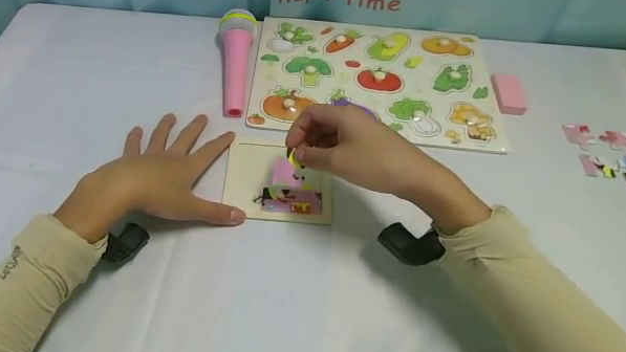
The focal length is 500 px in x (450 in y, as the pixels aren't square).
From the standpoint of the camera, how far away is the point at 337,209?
0.52 metres

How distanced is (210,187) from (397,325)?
22.1 centimetres

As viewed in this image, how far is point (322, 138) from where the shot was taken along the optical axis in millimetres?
497

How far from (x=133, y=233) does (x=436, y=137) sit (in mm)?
352

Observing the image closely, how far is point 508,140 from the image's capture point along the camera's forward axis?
0.61m

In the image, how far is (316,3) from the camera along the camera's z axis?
0.69 meters

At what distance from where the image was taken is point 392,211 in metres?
0.53

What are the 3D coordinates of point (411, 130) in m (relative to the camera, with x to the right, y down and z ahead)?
(0.111, -0.059, 0.592)

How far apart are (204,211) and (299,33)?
1.099 ft

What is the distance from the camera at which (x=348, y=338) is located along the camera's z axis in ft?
1.49

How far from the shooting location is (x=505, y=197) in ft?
1.81

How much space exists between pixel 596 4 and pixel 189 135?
0.57m

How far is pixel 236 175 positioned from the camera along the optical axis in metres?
0.53

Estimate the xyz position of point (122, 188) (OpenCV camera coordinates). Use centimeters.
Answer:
(-16.0, 1.3, 40.8)

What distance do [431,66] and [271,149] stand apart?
26.0cm

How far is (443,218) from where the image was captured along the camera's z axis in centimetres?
40.4

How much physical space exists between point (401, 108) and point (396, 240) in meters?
0.22

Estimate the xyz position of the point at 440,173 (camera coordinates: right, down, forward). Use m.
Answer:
(0.096, -0.004, 0.404)
